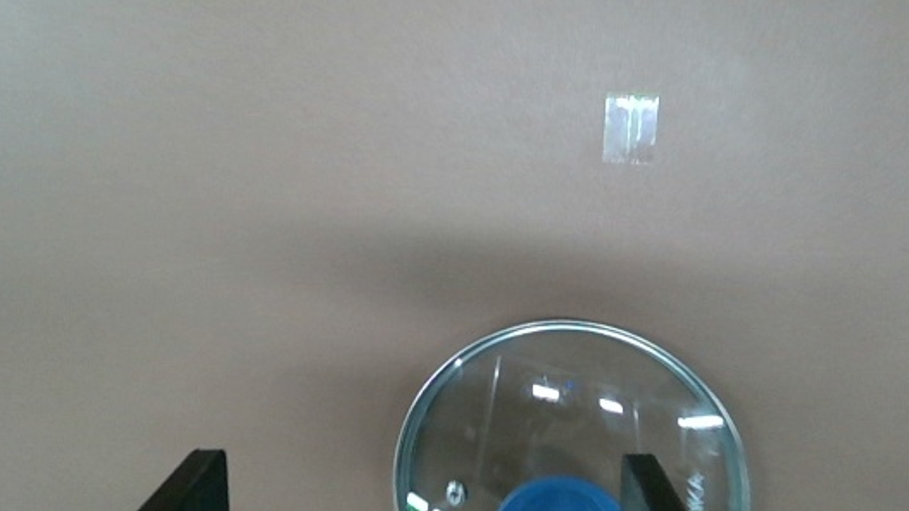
Input: Along the approach direction, how far must the gripper still advance to reach the lid at (520, 430)? (Unit: centimeters)
Output: About 16.0cm.
Input: What's the sideways correction so the jaws line up with the lid at (520, 430)? (Unit: centimeters)
Output: My estimate is 3.5cm right.
